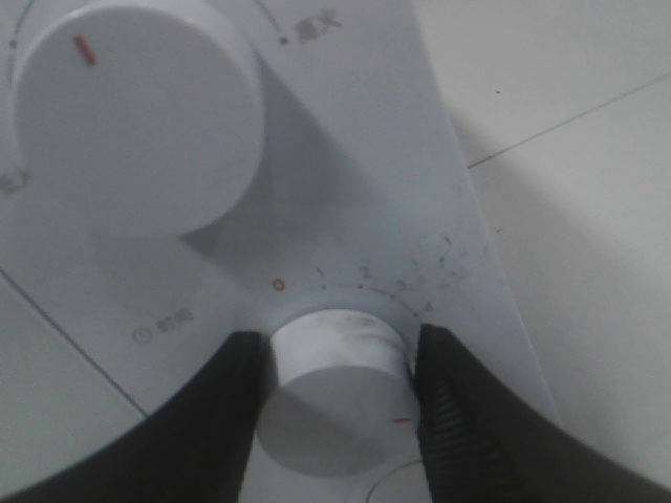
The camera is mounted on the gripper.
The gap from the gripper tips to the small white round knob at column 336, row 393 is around 0.5in.
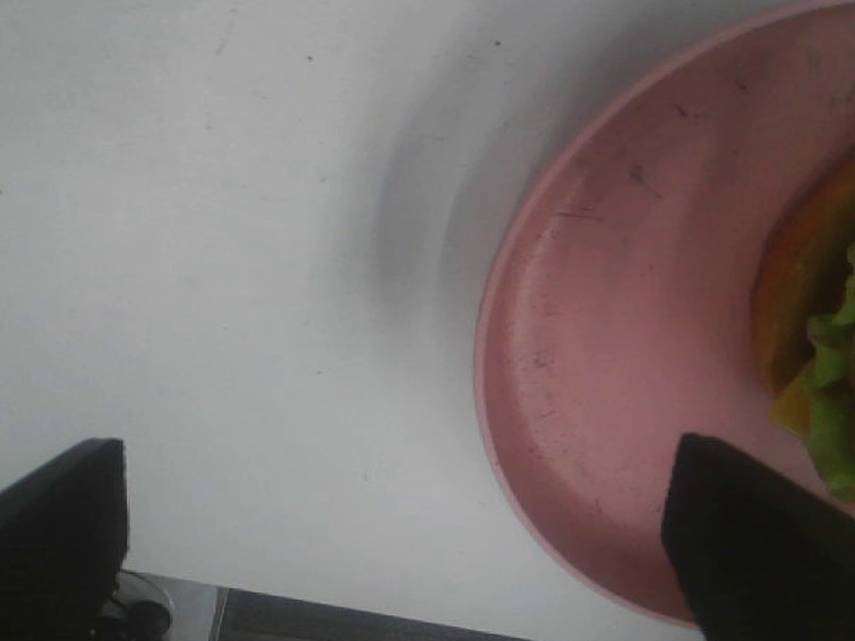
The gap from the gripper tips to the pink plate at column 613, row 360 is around 5.7in.
